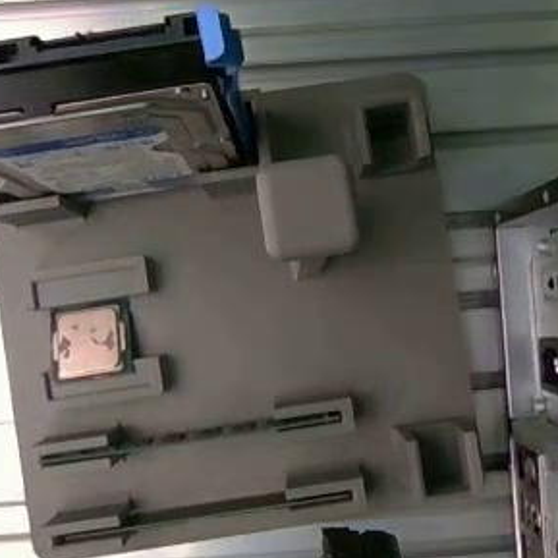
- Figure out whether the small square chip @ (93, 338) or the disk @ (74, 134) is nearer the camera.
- The disk is closest.
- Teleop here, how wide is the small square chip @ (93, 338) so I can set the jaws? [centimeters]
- I'd put it at 3.4 cm.
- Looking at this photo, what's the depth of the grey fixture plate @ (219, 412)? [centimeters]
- Around 36.3 cm.
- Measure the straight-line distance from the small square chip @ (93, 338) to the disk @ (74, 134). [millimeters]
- That's roughly 137 mm.
